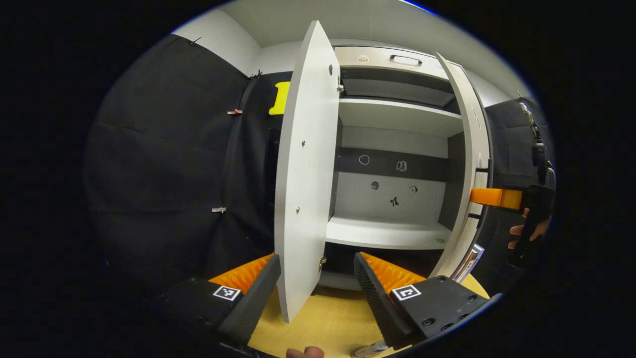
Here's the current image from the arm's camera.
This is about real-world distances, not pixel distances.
The straight-line distance between point <292, 194> and point <243, 182> is 88 centimetres.
The image puts point <307, 83> at a depth of 19 centimetres.
The camera is separated from point <188, 127> by 57 centimetres.
Of point <243, 182> and point <213, 212>, the one nearer the lens is point <213, 212>.
